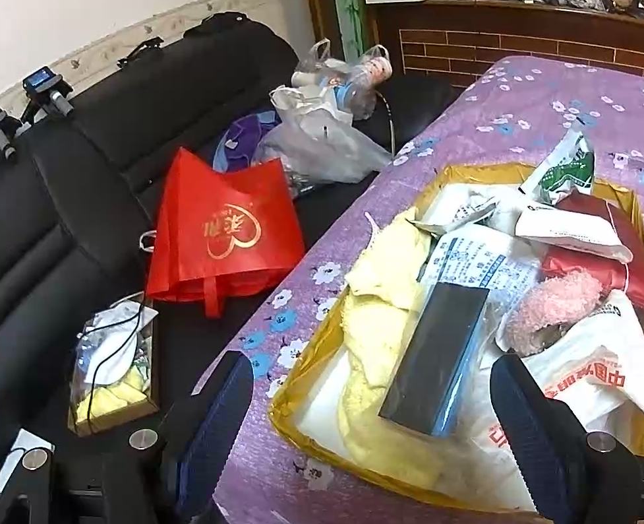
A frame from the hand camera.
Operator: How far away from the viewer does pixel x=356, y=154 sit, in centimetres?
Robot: 102.5 centimetres
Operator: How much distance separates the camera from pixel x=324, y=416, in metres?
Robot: 0.213 metres
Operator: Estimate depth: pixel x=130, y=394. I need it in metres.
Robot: 0.617 metres
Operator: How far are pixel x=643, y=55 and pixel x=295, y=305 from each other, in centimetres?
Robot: 131.5 centimetres
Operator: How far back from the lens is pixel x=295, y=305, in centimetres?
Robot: 30.2 centimetres
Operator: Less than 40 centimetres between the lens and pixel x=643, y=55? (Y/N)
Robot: N
